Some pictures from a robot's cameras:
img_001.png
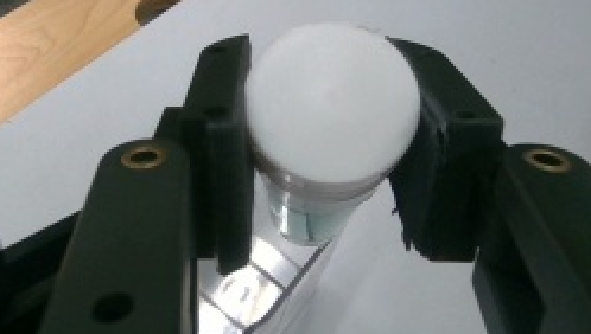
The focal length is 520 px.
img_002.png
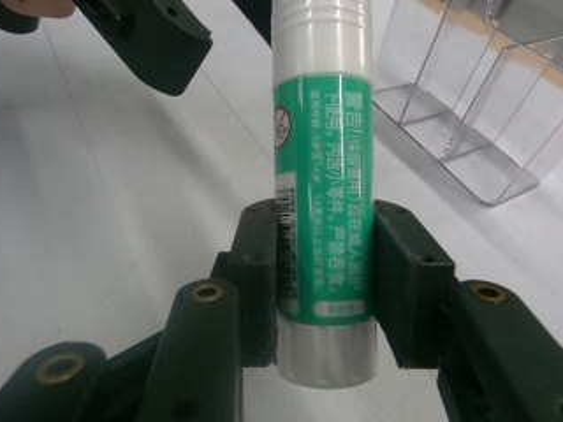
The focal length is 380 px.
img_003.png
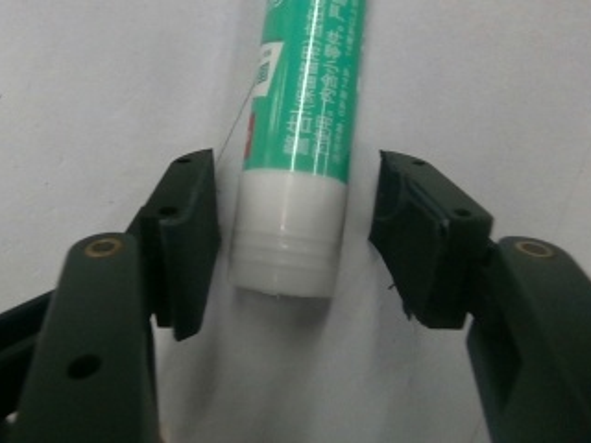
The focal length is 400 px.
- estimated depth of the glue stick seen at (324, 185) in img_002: 9 cm
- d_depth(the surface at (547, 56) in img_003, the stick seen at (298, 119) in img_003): 3 cm
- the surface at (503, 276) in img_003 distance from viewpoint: 7 cm
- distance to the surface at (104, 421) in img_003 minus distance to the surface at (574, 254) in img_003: -7 cm
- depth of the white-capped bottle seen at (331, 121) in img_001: 9 cm
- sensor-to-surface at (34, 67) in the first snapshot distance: 34 cm
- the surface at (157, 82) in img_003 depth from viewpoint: 11 cm
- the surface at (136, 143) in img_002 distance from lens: 23 cm
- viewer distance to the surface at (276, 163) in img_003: 8 cm
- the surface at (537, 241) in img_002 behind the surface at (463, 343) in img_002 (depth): 15 cm
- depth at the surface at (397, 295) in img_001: 27 cm
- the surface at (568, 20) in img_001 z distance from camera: 41 cm
